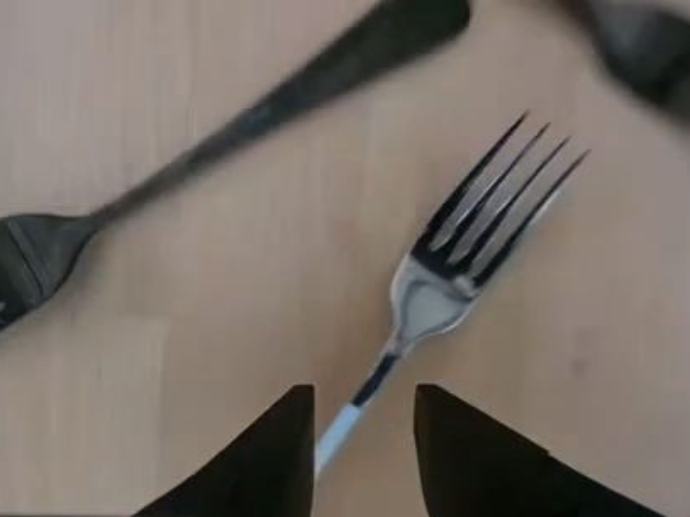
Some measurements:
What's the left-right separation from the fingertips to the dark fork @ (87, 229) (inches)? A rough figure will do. 3 inches to the left
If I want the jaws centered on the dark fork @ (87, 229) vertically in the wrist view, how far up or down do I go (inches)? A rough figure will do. 1 inch up
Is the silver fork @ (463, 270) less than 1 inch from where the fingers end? No
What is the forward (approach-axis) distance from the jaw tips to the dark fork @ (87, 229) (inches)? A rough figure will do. 2 inches
